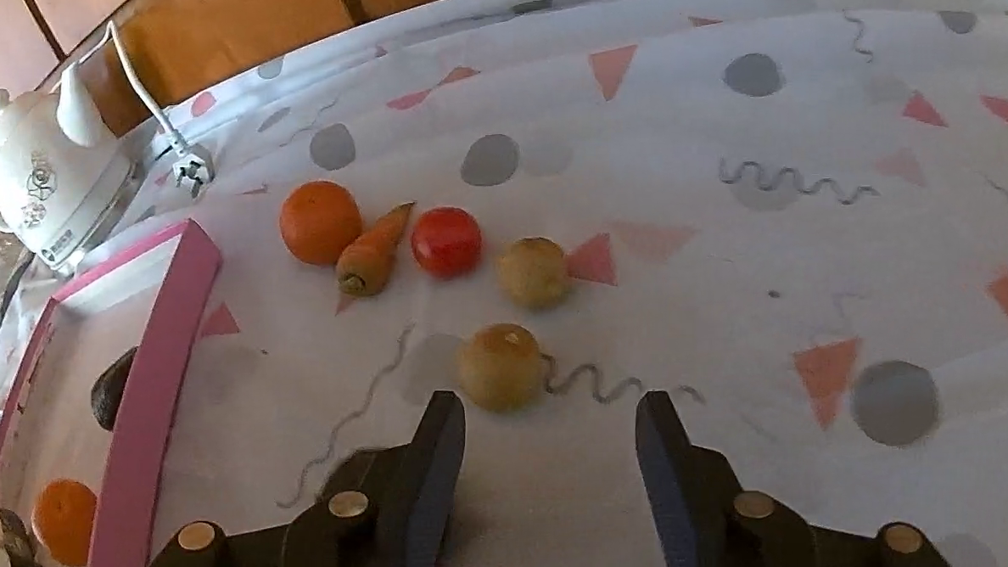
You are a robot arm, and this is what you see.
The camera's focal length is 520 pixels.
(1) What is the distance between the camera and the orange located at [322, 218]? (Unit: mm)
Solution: 216mm
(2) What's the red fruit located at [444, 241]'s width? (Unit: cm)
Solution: 2.9cm
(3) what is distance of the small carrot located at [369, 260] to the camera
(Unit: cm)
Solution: 20.8cm
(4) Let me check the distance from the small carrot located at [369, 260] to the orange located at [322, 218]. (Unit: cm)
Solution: 3.3cm
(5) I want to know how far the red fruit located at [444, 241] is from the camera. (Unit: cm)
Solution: 19.9cm
